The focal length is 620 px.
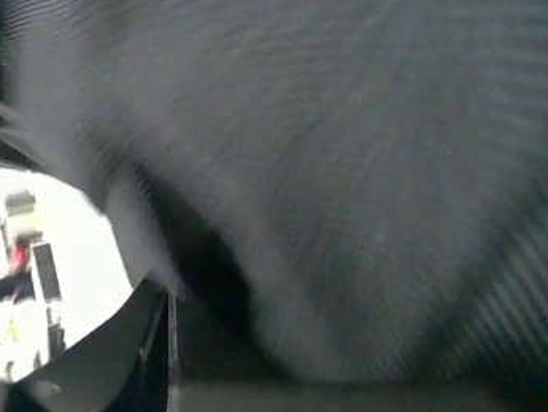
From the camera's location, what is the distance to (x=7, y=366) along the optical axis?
3.312 feet

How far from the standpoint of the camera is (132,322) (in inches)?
3.92

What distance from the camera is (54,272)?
869mm

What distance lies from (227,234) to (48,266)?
2.723 ft

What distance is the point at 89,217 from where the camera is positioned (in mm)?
446

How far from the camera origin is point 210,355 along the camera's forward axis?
3.43 inches

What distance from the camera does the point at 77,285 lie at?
25.12 inches

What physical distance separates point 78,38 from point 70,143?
0.032 meters

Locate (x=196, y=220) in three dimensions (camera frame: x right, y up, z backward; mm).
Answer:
(-15, -3, -119)

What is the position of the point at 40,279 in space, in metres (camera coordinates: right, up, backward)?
(-0.336, -0.106, -0.865)

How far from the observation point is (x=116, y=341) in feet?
0.300

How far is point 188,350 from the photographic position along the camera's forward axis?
0.292 feet

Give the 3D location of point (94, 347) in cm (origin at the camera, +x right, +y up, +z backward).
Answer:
(-2.6, -2.1, -8.8)

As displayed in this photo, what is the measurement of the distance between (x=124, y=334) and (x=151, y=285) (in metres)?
0.028

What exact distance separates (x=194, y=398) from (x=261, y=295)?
77 mm

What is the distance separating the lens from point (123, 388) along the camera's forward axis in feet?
0.237
